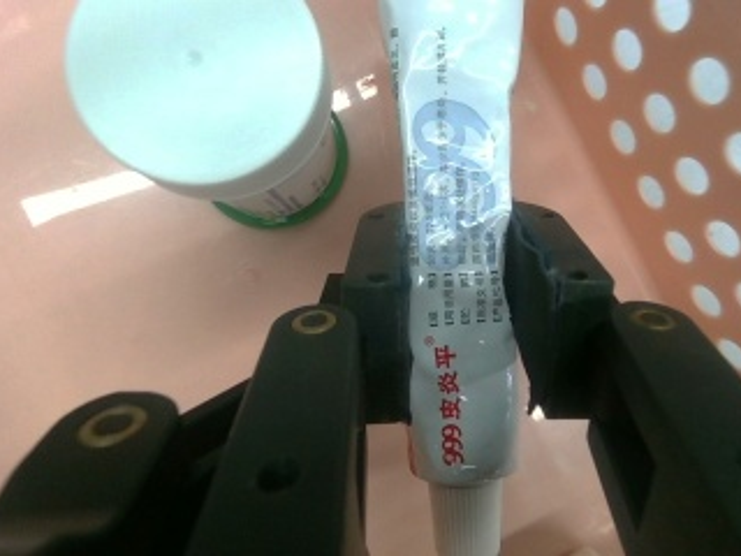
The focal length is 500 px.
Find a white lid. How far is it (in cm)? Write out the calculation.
Pixel: (197, 75)
Edges: (75, 99), (329, 99)
Size in pixels = 329 - 75 = 254 px
Real size ≈ 4.0 cm
Distance = focal length × real size / size in pixels = 500 × 4.0 / 254 = 7.9 cm
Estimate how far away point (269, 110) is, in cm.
8.1
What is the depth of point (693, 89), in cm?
9.5
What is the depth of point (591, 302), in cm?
7.6
